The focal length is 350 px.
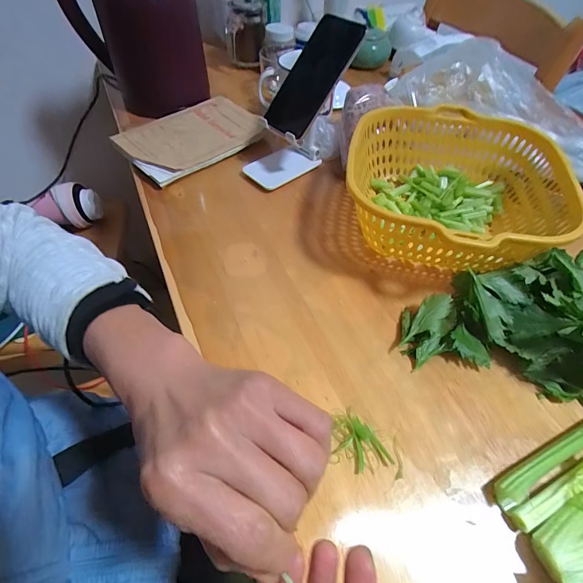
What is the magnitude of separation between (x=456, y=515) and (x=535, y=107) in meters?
0.669

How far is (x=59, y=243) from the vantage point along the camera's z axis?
0.285 m

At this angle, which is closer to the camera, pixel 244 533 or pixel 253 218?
pixel 244 533

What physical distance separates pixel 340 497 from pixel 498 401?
0.546 ft

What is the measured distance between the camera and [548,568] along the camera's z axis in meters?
0.227

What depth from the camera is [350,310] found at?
36.6cm

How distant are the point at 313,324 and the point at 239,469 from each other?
0.219 meters

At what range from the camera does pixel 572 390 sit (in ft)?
1.020

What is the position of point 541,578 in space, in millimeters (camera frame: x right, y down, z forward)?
(167, 192, 237)

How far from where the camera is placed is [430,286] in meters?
0.394

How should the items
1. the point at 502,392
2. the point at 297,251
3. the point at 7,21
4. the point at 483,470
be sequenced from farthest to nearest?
the point at 7,21, the point at 297,251, the point at 502,392, the point at 483,470

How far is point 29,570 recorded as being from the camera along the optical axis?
0.566 feet

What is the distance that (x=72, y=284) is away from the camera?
9.95 inches

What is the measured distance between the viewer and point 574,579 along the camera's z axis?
0.689 ft

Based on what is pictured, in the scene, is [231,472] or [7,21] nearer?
[231,472]

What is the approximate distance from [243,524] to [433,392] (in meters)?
0.230

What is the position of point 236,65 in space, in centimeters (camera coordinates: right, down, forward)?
(-12.7, -51.9, 79.2)

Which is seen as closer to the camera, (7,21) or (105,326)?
(105,326)

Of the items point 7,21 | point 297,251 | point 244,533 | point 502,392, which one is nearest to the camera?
point 244,533

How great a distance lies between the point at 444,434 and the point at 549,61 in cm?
83.0

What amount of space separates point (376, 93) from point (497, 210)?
0.241m

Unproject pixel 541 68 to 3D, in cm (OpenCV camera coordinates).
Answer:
(52.4, -46.8, 73.3)

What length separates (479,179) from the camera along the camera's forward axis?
18.94 inches
